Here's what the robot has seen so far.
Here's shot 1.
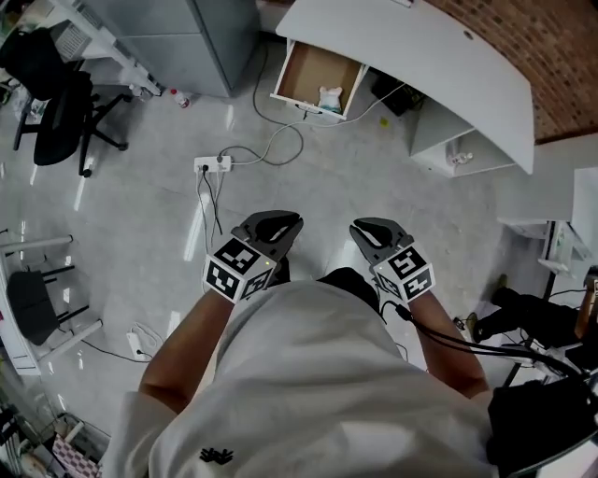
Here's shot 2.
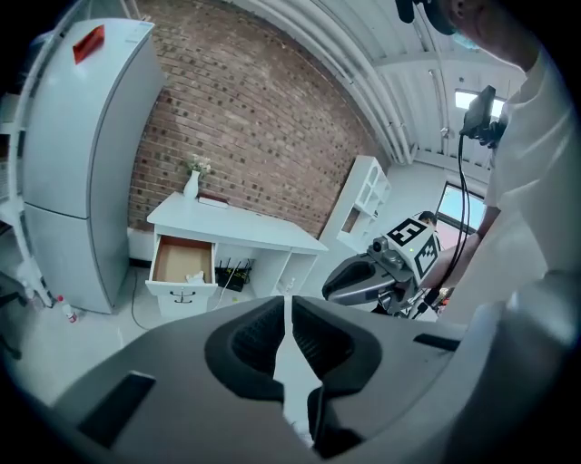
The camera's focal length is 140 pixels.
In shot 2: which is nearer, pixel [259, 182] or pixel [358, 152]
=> pixel [259, 182]
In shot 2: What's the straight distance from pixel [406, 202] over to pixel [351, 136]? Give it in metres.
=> 1.81 m
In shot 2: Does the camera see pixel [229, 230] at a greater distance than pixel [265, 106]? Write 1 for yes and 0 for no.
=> 0
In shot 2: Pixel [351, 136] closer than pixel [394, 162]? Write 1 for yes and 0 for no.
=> 1
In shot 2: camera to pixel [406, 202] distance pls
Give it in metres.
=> 2.35 m
